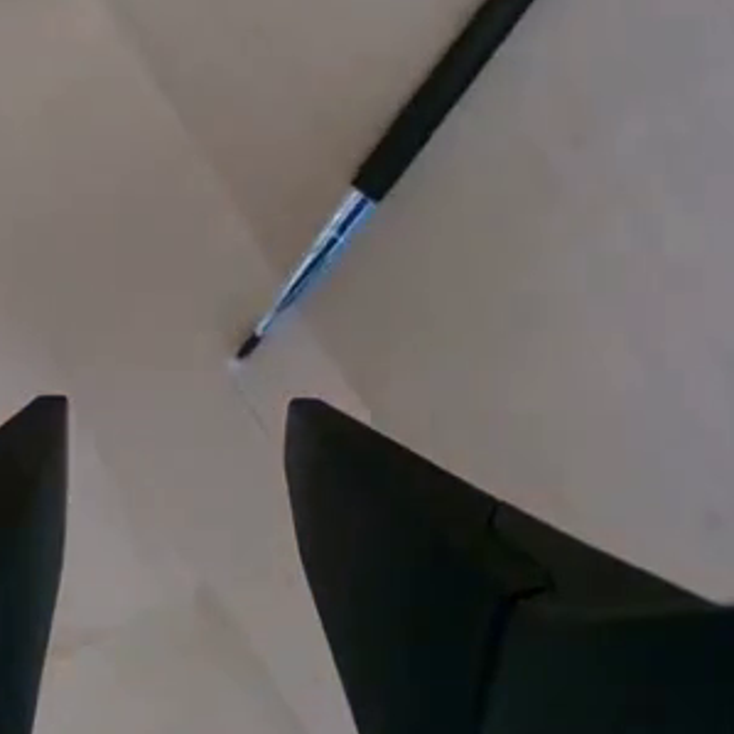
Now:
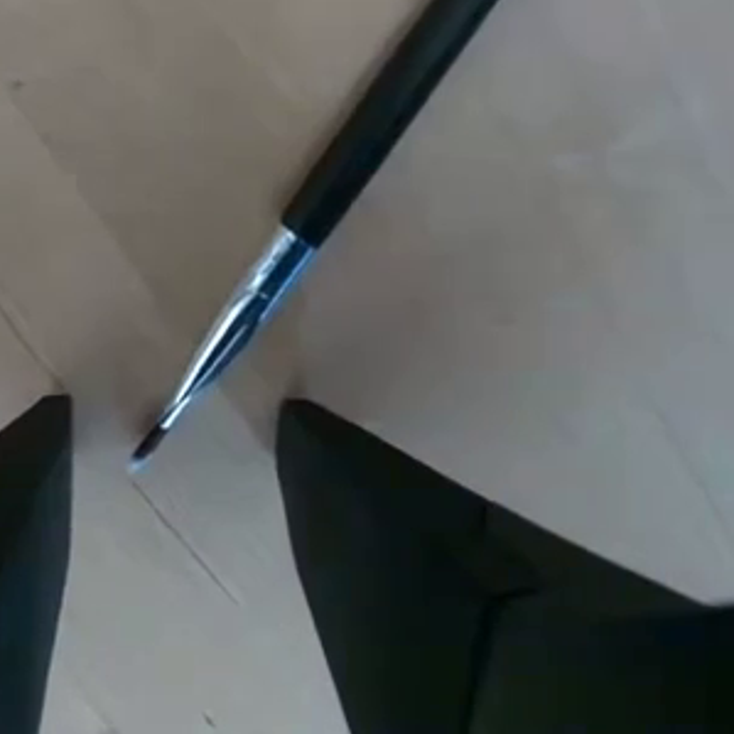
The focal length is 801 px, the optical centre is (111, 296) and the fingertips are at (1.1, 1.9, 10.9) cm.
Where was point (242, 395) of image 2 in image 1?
[316, 314]
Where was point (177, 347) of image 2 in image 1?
[272, 276]
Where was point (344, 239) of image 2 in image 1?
[399, 200]
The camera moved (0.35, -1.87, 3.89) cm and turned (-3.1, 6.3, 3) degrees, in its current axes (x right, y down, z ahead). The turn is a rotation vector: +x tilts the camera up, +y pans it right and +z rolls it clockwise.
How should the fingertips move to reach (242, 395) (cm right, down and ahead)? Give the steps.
In image 1: (316, 314)
Lens distortion: small
Corrected for the turn = (316, 314) rotated by (3.1, -6.3, -3) degrees = (224, 262)
Disparity in y = 262 - 395 = -133 px
Pixels from centre = 262 - 296 = -34 px
Depth = (focal length · move down - pixels from centre · move ahead) / disparity = (801 · (-1.87) - (-34) · 3.89) / (-133) = (-1497.87 - (-132.26)) / (-133) = -1365.61 / (-133) = 10.3 cm
Right of the camera = (x - centre x) · depth / focal length = (242 - 111) · 10.3 / 801 = 1.7 cm
Down from the camera = (y - centre y) · depth / focal length = (395 - 296) · 10.3 / 801 = 1.3 cm
From the fingertips = (right, down, depth) - fingertips = (1.7, 1.3, 10.3) - (1.1, 1.9, 10.9) = (0.6, -0.6, -0.6) cm
Would the fingertips close on that exact spot? yes
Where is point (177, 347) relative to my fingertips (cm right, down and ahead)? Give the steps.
In image 1: (272, 276)
Lens distortion: small
Corrected for the turn = (272, 276) rotated by (3.1, -6.3, -3) degrees = (180, 227)
Disparity in y = 227 - 347 = -120 px
Pixels from centre = 227 - 296 = -69 px
Depth = (focal length · move down - pixels from centre · move ahead) / disparity = (801 · (-1.87) - (-69) · 3.89) / (-120) = (-1497.87 - (-268.41)) / (-120) = -1229.46 / (-120) = 10.2 cm
Right of the camera = (x - centre x) · depth / focal length = (177 - 111) · 10.2 / 801 = 0.8 cm
Down from the camera = (y - centre y) · depth / focal length = (347 - 296) · 10.2 / 801 = 0.6 cm
From the fingertips = (right, down, depth) - fingertips = (0.8, 0.6, 10.2) - (1.1, 1.9, 10.9) = (-0.3, -1.3, -0.7) cm
Would the fingertips close on that exact spot? maybe
